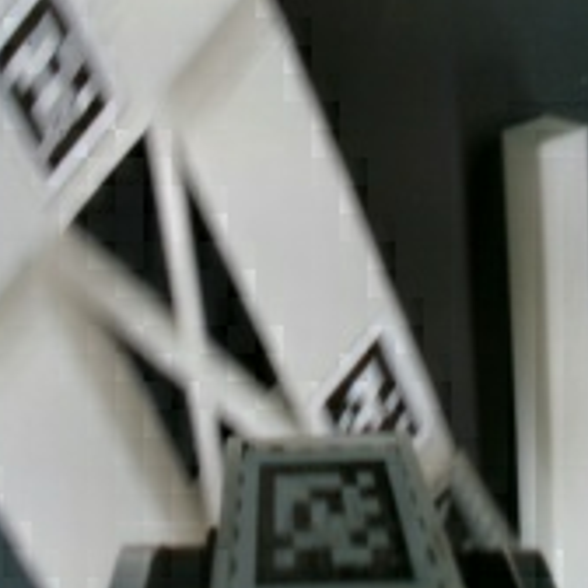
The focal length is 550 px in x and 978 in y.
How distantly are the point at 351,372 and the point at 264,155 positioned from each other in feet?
0.131

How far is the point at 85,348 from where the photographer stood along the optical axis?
14.4cm

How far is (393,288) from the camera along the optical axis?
0.250m

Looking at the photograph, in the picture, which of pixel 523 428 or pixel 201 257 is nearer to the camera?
pixel 201 257

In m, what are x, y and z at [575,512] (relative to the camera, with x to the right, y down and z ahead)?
(0.122, 0.054, 0.243)

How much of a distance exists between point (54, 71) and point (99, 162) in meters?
0.016

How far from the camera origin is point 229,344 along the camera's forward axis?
0.244 m

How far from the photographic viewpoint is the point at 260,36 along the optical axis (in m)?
0.135

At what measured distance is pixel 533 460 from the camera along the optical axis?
0.827ft

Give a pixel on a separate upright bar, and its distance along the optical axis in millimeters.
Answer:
(540, 292), 229 millimeters

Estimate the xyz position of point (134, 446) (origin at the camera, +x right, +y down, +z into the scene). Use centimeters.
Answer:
(-4.3, 2.3, 14.9)

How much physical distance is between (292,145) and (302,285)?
0.067 ft

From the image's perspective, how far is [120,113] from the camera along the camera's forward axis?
0.139 meters

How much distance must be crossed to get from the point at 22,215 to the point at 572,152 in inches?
7.68

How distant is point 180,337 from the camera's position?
14.9 cm

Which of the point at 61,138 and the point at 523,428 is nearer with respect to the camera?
the point at 61,138

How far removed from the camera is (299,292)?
142 mm

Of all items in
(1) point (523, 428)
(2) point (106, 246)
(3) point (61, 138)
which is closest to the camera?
(3) point (61, 138)

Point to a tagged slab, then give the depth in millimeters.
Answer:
[50,117], 137 millimeters
